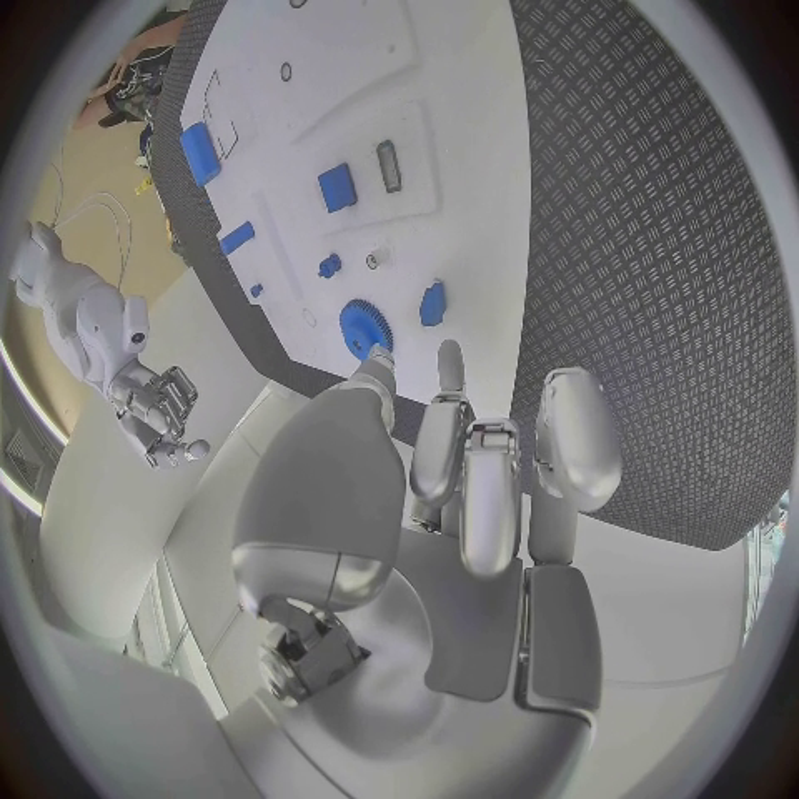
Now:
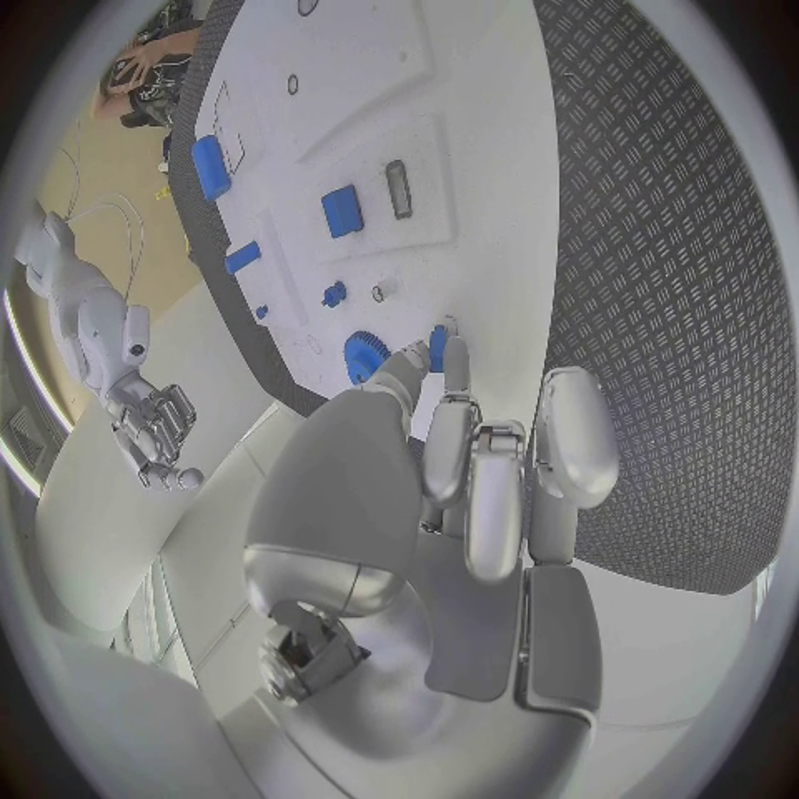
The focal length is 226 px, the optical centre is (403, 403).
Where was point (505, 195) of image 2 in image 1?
[483, 170]
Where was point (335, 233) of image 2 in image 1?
[330, 208]
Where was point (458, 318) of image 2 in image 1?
[445, 281]
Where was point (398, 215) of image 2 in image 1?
[389, 189]
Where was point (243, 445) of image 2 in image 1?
[238, 430]
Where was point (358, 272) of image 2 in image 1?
[352, 243]
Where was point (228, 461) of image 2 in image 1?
[225, 449]
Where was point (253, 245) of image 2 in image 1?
[247, 225]
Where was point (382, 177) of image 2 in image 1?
[373, 155]
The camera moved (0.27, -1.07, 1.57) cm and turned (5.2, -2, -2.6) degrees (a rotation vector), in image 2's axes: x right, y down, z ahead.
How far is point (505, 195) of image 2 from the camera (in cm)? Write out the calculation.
Match in image 1: (483, 170)
Lens distortion: too large to triangulate
Estimated depth ≈ 7.8 cm
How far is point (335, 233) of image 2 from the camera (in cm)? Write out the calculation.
Match in image 1: (330, 208)
Lens distortion: too large to triangulate
Estimated depth ≈ 11.2 cm
